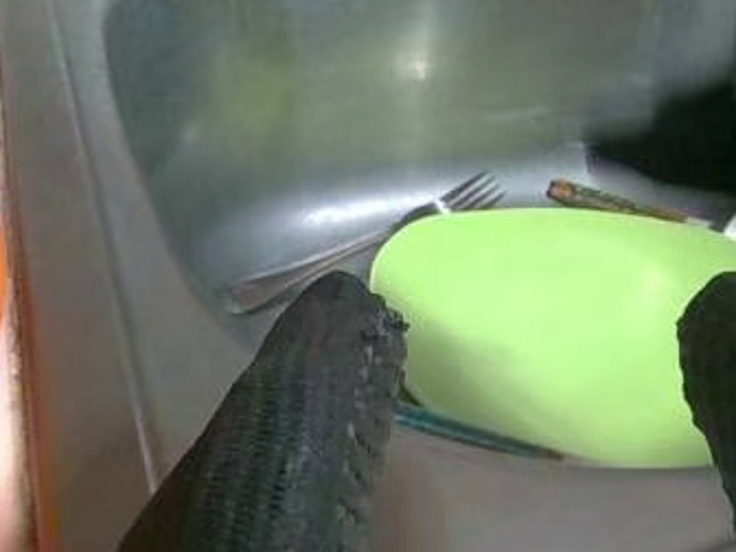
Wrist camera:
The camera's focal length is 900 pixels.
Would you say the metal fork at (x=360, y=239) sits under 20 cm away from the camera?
no
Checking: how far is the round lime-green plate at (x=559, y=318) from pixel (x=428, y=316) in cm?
6.8
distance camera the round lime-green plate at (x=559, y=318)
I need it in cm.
45.1
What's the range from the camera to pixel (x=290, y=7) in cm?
44.0
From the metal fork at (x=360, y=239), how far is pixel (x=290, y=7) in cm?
13.5
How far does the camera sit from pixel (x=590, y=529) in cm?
15.2
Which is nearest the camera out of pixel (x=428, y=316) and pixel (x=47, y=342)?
pixel (x=47, y=342)
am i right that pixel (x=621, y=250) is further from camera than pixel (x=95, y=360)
yes
